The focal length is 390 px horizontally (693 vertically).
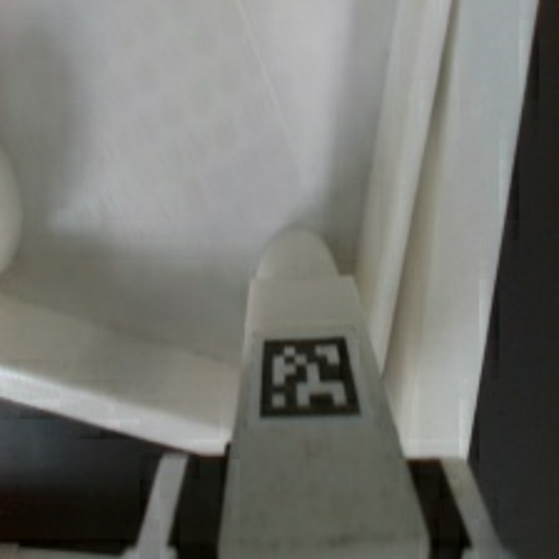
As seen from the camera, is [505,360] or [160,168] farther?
[505,360]

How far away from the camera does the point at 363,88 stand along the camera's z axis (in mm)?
132

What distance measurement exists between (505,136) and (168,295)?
11.4 centimetres

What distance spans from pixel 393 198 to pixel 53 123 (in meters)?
0.112

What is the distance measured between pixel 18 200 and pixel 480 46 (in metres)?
0.149

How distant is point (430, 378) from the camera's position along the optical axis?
126 mm

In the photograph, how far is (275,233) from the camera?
14.2 centimetres

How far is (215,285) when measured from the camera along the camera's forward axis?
0.478 feet

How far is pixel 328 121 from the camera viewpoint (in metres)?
0.134

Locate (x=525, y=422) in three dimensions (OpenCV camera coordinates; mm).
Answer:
(100, 34, 163)

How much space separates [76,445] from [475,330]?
0.152m

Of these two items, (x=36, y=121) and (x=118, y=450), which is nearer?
(x=36, y=121)

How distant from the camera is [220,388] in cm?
14.8

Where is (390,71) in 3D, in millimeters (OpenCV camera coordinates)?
(34, -37, 127)

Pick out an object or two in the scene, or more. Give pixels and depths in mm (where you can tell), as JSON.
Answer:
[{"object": "held leg", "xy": [313, 375]}, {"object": "tray", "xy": [175, 175], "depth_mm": 137}]

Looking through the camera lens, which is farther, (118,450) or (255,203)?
(118,450)

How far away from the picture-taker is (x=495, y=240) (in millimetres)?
116

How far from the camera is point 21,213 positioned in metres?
0.139
